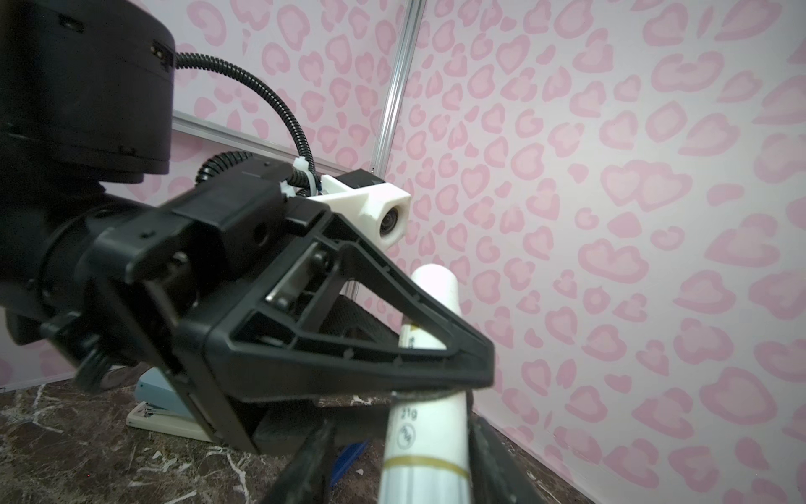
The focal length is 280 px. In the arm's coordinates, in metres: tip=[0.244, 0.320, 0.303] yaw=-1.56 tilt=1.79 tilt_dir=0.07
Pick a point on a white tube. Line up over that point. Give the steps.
White tube: pixel (426, 463)
Spot straight below the gripper: (397, 414)
Gap right in the picture ≈ 0.007 m
Gap up in the picture ≈ -0.020 m
Picture right, in the arm's axes = (cos(yaw), sin(yaw)) = (cos(-1.56), sin(-1.56)) = (0.011, -1.000)
Picture up, in the arm's axes = (-sin(yaw), cos(yaw)) = (1.000, 0.011)
Move = gap right × picture right + gap up × picture up = 0.007 × (0.011, -1.000) + (-0.020) × (1.000, 0.011) = (-0.020, -0.007) m
New position = tip + move = (0.244, 0.320) + (-0.020, -0.007) = (0.224, 0.313) m
Distance to move = √((-0.020)² + (-0.007)²) = 0.021 m
Lined up to begin with (within 0.02 m)? 0.021 ≥ 0.02, so no
